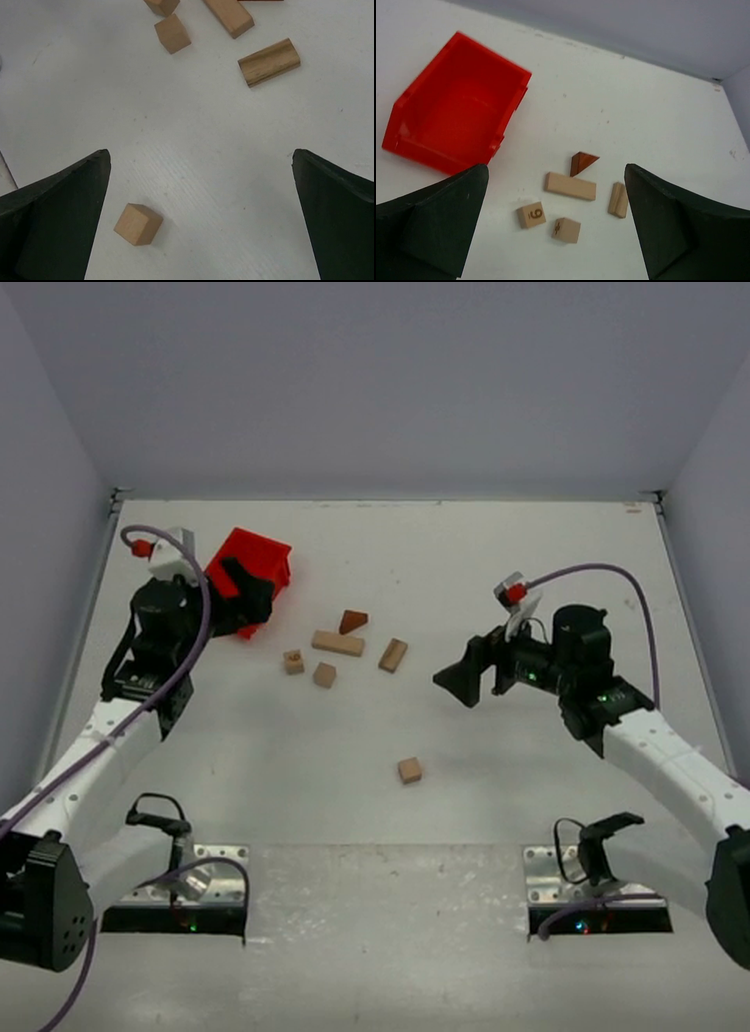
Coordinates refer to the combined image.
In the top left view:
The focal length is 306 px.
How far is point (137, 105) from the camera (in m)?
0.372
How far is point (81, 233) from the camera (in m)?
0.113
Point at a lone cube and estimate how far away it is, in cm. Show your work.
Position in the image: (138, 223)
Edge pixels: (120, 215), (155, 233)
Apparent span = √((155 - 120)² + (233 - 215)²) = 39 px
True span ≈ 4.0 cm
Distance = focal length × true span / apparent span = 306 × 4.0 / 39 = 31.4 cm
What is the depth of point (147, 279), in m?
0.298
